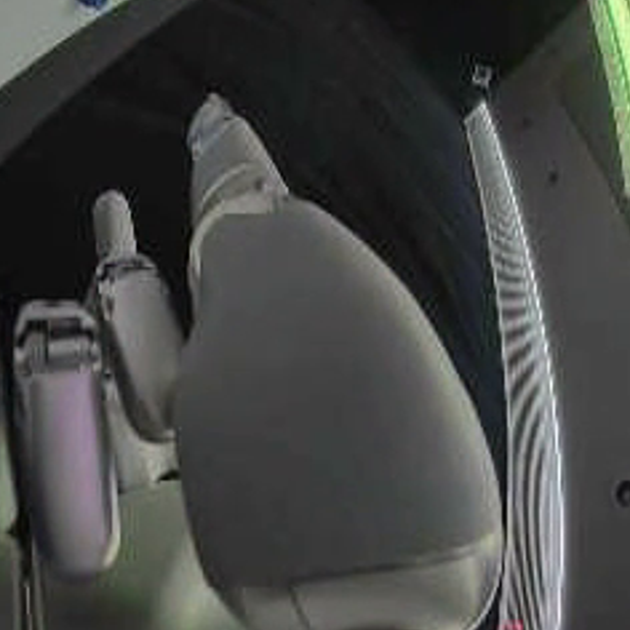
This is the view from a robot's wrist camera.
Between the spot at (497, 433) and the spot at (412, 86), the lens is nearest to the spot at (497, 433).
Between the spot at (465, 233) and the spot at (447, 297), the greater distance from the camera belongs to the spot at (465, 233).
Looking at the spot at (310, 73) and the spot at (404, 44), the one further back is the spot at (404, 44).
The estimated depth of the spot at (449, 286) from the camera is 1.39 metres.
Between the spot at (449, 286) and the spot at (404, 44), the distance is 1.51 metres.
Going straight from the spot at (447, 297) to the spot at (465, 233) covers 0.48 metres.
